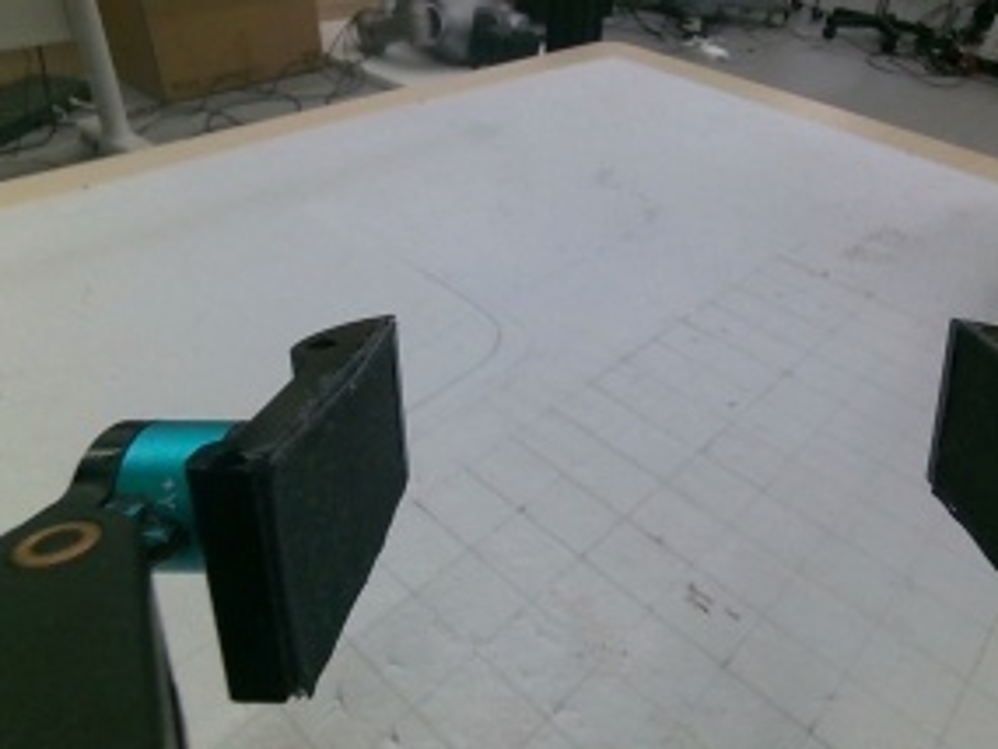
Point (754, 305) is 0 inches above the work surface.
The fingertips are 4 inches off the work surface.
